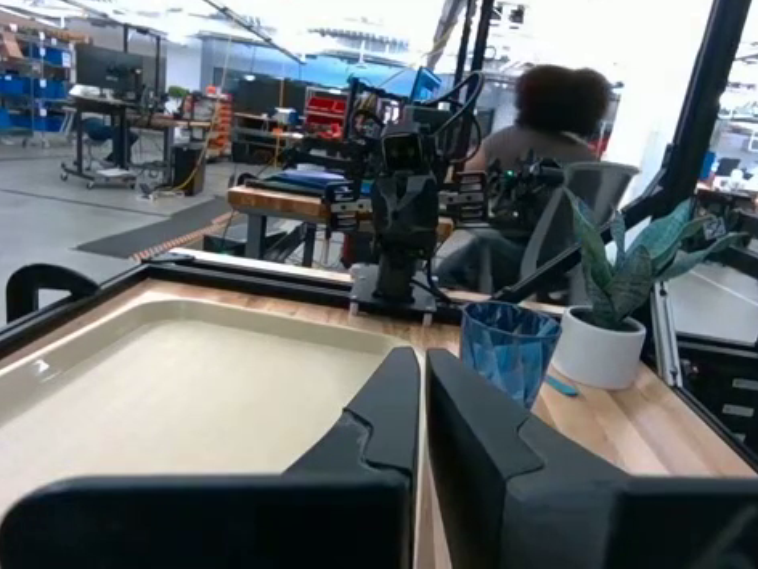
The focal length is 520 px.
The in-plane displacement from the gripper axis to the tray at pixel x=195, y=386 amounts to 0.19 meters to the left and 0.20 meters down.
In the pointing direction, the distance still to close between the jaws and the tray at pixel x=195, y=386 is 0.33 meters.
